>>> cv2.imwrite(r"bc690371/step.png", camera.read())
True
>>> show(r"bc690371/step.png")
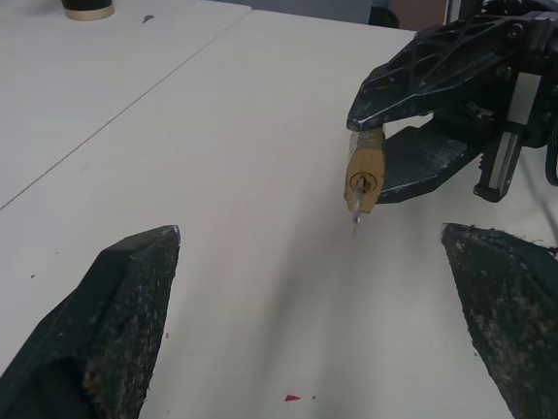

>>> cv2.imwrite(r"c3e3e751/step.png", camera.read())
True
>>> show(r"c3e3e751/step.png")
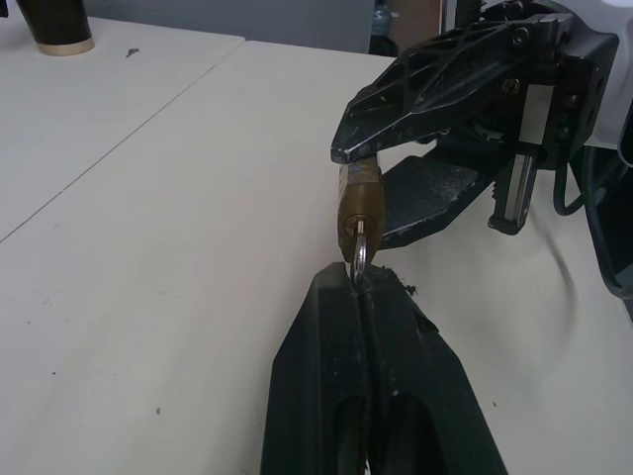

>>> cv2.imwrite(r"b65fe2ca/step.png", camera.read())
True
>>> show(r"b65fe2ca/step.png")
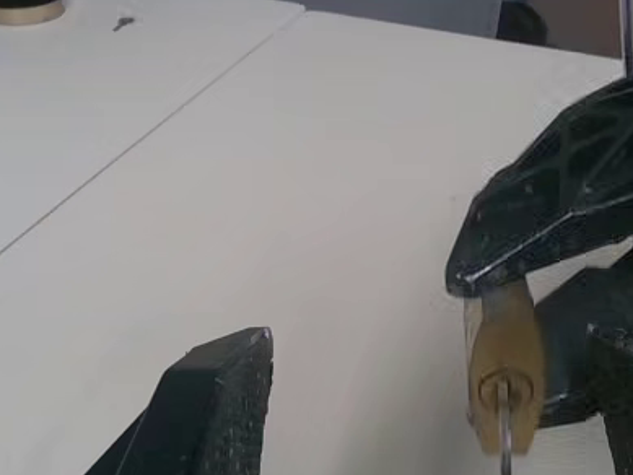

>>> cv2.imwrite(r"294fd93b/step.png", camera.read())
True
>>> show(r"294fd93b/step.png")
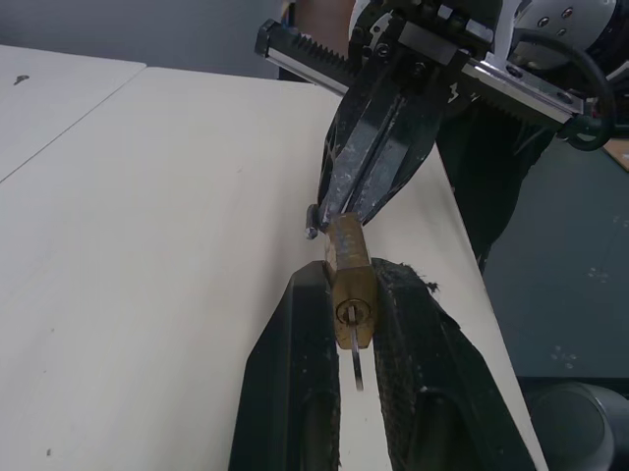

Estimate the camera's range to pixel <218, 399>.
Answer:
I'd say 190 mm.
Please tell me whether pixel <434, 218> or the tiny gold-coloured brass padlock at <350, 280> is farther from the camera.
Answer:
Pixel <434, 218>, it's more distant.
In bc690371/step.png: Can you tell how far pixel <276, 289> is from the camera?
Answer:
214 mm or so.
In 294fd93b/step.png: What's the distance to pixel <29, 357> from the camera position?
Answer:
Depth: 197 mm.
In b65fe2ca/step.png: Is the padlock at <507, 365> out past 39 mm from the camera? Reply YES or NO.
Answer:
YES
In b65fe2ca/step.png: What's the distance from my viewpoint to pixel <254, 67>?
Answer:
It's roughly 469 mm from the lens.
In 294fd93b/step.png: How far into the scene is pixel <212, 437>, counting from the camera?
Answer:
Around 177 mm.
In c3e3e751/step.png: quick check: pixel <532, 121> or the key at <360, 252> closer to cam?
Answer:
The key at <360, 252>, by the look of it.
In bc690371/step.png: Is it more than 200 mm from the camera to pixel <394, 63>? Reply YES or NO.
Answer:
NO
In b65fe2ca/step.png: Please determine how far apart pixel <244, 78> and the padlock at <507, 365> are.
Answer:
Around 391 mm, point to point.
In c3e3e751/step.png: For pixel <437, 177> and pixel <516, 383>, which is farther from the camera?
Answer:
I'd go with pixel <516, 383>.
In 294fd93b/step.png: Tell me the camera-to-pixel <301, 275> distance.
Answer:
It's about 84 mm away.
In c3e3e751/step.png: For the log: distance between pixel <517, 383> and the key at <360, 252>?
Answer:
Looks like 147 mm.
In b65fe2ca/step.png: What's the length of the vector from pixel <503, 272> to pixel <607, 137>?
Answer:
It's about 34 mm.
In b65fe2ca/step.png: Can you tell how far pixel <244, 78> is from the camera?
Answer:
Its depth is about 453 mm.
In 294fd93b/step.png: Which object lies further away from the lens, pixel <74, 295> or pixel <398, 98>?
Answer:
Pixel <74, 295>, it's more distant.
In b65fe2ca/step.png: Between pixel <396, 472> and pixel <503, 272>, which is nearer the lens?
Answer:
Closer: pixel <503, 272>
